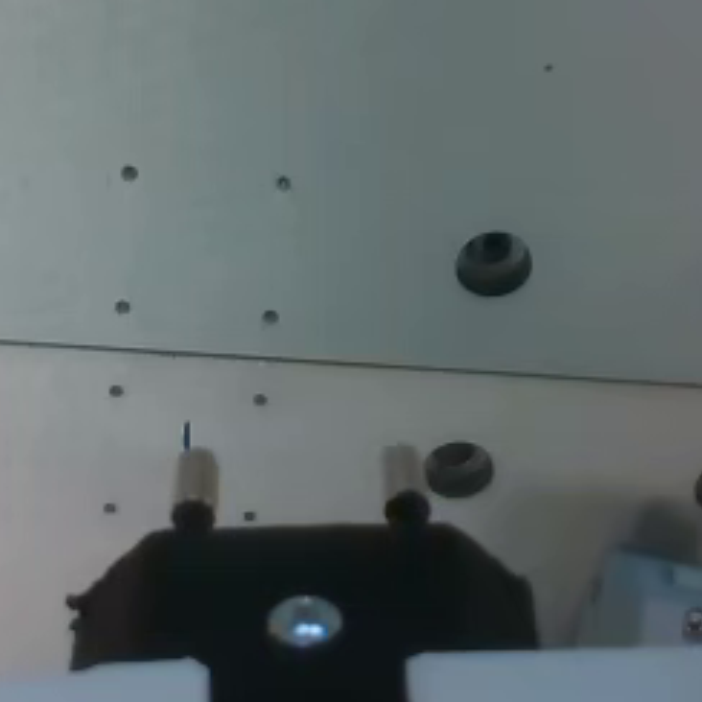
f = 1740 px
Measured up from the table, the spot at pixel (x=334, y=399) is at 0 millimeters.
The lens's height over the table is 366 millimeters.
